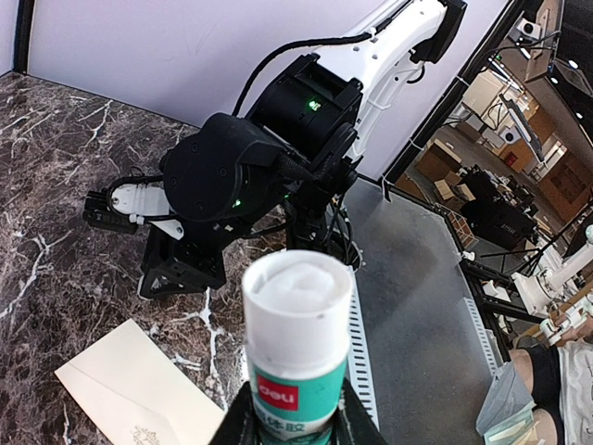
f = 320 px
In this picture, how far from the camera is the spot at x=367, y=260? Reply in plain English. It's about 58.2 centimetres away.
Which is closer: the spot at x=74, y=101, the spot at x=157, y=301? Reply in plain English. The spot at x=157, y=301, I think.
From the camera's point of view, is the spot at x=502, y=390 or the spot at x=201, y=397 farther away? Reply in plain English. The spot at x=502, y=390 is the farther one.
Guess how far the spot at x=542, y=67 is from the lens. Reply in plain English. Approximately 44.3 centimetres.
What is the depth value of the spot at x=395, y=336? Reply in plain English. Maybe 47.7 centimetres.
